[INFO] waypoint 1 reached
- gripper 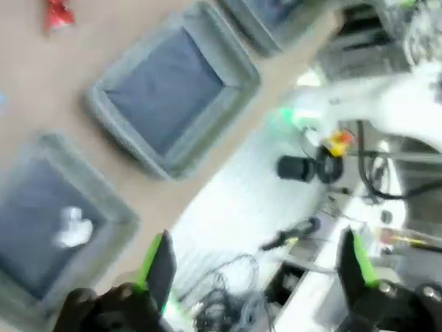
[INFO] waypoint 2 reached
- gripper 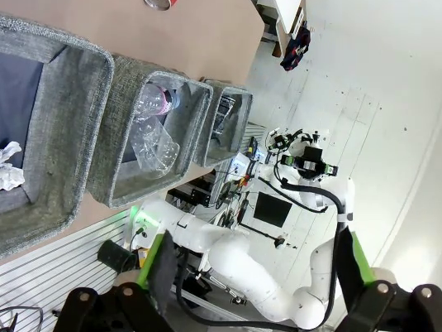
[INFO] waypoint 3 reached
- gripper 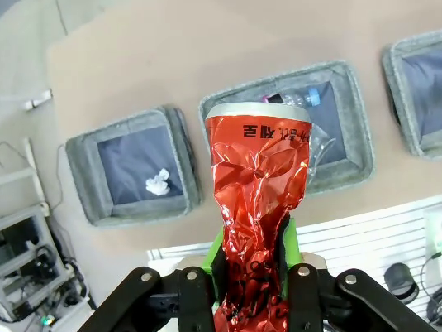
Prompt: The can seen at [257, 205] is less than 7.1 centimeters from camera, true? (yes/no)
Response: No.

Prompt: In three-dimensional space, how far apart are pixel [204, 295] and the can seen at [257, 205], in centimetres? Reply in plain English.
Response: roughly 4.0 centimeters

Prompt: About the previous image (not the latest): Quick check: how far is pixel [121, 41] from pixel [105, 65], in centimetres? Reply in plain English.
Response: Somewhere around 13.8 centimeters.

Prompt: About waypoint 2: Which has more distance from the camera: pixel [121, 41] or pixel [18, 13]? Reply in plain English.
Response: Farther: pixel [121, 41]

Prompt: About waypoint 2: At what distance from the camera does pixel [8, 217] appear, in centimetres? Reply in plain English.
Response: Depth: 30.6 centimeters.

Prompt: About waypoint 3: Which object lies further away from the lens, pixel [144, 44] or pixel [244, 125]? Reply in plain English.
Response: Pixel [144, 44] is more distant.

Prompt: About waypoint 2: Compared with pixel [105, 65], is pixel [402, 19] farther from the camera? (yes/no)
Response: Yes.

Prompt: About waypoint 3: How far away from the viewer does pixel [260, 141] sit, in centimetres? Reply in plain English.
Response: I'd estimate 11.3 centimeters.

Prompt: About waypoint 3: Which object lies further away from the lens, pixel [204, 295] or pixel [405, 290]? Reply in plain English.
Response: It's pixel [405, 290].

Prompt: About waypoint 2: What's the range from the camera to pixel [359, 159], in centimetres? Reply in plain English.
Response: It's 347.8 centimeters away.

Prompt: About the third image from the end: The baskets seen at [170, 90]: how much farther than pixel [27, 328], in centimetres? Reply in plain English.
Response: By about 19.0 centimeters.

